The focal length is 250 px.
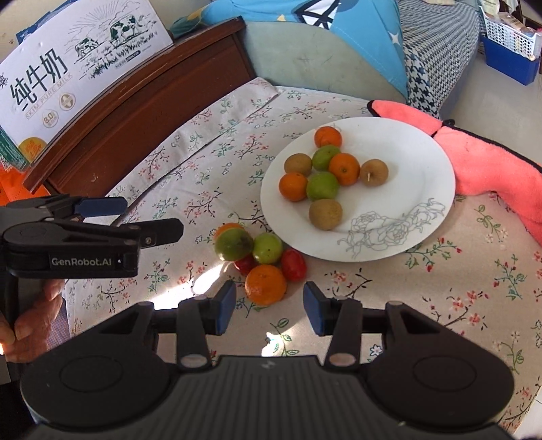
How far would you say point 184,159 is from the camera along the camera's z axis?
0.409m

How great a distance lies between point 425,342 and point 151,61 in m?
0.466

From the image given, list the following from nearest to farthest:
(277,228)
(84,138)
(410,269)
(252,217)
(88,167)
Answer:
(410,269) < (277,228) < (252,217) < (84,138) < (88,167)

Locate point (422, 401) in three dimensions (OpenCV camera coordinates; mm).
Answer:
(34, 38, 37)

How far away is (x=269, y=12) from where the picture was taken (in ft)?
1.044

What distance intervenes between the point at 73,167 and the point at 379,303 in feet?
1.490

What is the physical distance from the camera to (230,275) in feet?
0.787

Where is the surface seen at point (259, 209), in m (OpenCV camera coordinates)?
(-0.008, -0.021, 0.275)

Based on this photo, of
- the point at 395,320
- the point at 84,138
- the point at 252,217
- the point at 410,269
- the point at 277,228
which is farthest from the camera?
the point at 84,138

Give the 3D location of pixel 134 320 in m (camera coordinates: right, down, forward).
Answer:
(-0.047, 0.033, 0.076)

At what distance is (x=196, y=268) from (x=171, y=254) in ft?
0.157

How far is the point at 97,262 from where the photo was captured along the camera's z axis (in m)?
0.111

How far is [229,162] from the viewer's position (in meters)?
0.350

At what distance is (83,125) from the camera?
0.942 feet

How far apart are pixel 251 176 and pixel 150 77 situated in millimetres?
249

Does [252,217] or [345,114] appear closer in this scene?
[252,217]

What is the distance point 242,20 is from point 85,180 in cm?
42.4

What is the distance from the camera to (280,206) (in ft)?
0.843

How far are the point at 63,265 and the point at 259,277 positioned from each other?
0.142 m

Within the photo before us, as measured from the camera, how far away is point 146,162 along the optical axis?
0.379 m

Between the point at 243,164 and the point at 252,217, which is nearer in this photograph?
the point at 252,217

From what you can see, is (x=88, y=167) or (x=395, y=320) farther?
(x=88, y=167)

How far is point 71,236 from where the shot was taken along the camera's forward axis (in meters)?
0.109
